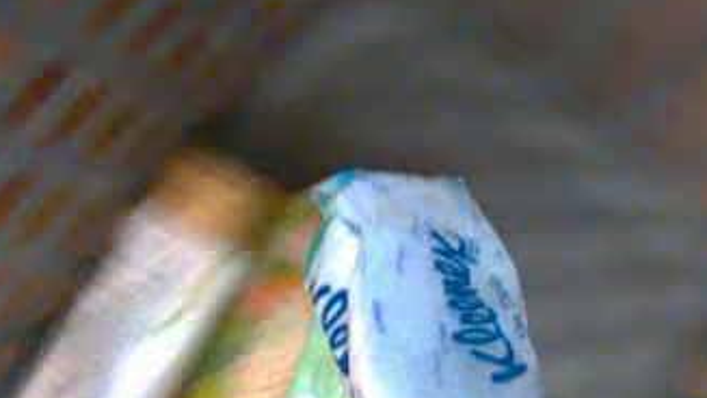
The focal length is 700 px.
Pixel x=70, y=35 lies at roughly 202 mm from the camera.
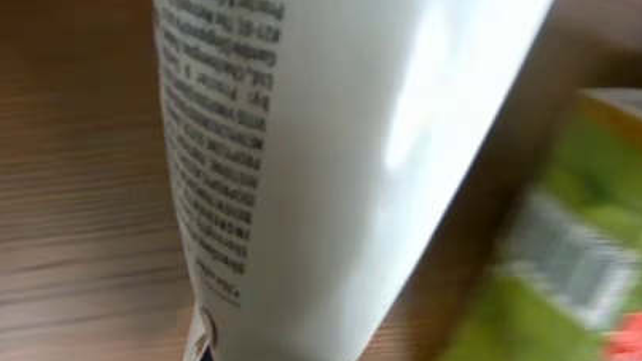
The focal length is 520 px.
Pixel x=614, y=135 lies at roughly 125 mm from the camera.
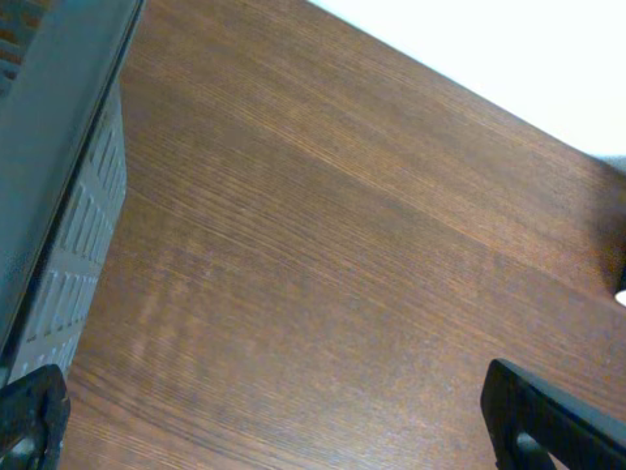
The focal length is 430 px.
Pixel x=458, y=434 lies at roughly 399 mm from the camera.
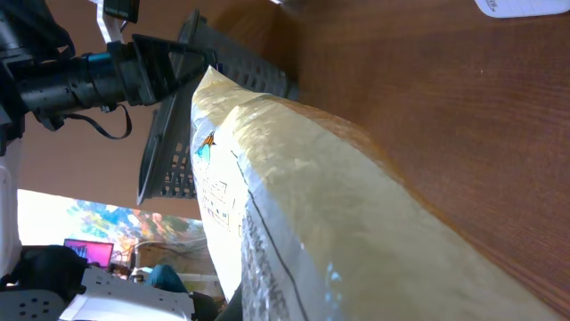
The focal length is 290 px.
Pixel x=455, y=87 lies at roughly 368 mm from the camera.
